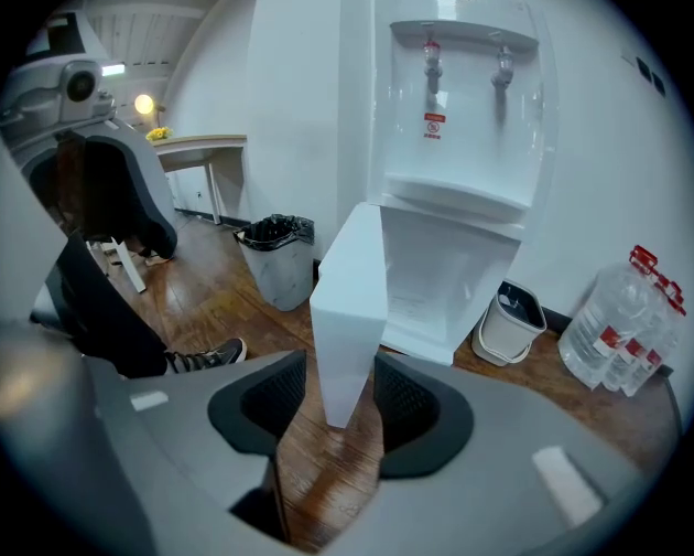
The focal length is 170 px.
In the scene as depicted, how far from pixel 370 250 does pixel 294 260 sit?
16.01 inches

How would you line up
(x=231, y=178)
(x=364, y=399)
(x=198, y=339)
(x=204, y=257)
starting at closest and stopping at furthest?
(x=364, y=399)
(x=198, y=339)
(x=204, y=257)
(x=231, y=178)

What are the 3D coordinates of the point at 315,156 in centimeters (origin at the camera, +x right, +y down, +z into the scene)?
(-10.2, -40.0, 46.4)

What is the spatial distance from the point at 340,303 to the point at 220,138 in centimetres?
130.0

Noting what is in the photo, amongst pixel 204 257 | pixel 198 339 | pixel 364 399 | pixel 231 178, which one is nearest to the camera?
pixel 364 399

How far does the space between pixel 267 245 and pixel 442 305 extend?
0.555m

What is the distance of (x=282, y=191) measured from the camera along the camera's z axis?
23.79 inches

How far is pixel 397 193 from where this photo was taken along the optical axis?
25.0cm

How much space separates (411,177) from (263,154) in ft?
2.199

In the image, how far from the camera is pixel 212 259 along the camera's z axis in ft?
2.814

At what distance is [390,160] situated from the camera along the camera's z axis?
0.774ft

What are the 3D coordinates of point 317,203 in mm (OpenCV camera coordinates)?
(-104, -264, 553)

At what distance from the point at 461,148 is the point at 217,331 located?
0.784 m

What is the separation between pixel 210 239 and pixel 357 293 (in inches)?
61.90

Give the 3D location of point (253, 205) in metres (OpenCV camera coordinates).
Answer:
(-0.475, -0.367, 0.738)

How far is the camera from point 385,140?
21.9 cm

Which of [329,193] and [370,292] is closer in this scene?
[370,292]

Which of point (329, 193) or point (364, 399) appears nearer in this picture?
point (364, 399)

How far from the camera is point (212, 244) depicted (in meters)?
1.062

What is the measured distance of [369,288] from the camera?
99 millimetres

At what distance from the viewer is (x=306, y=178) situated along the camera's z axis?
52.2 cm

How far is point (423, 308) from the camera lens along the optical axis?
499 millimetres

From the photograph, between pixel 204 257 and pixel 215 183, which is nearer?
pixel 204 257
